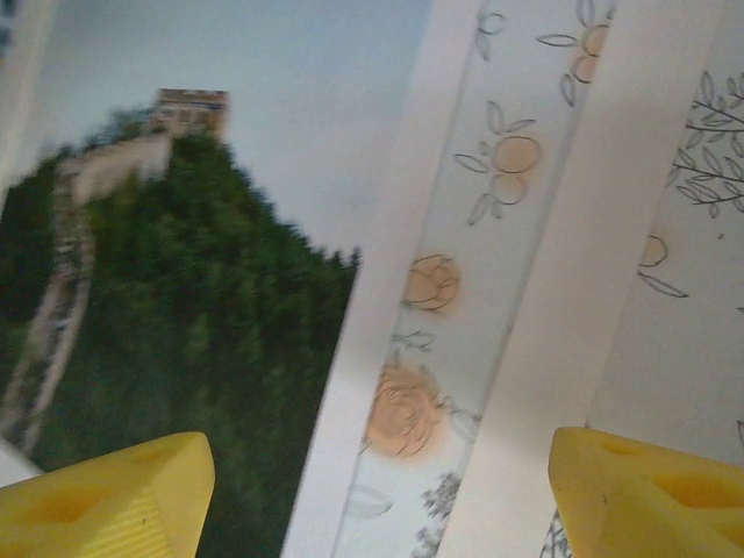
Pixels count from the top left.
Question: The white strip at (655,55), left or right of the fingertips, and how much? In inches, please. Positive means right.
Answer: 2.8

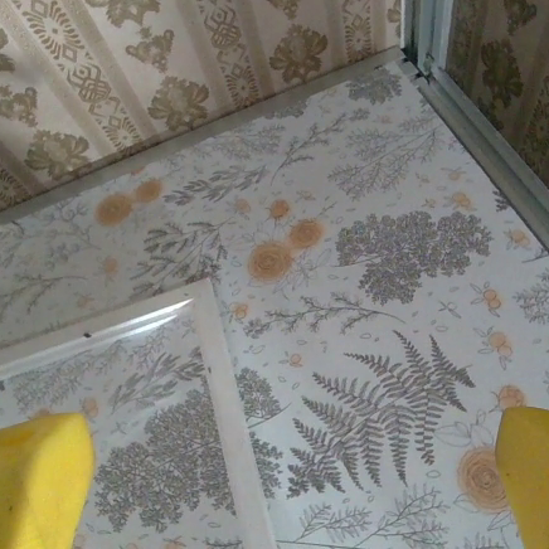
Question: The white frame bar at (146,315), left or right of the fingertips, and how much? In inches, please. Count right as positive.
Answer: -4.9

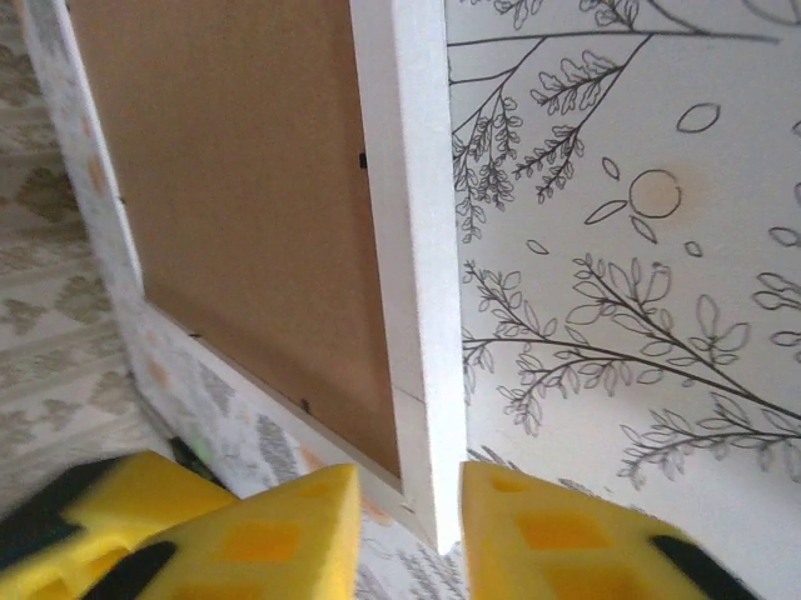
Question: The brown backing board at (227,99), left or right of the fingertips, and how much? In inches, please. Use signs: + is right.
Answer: -2.7

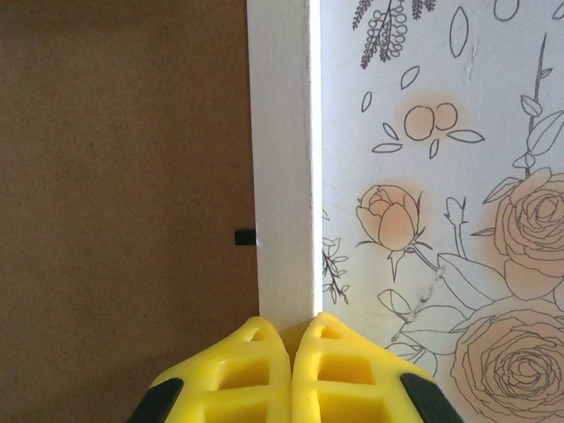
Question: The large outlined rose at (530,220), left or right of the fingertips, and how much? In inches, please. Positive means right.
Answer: 2.5

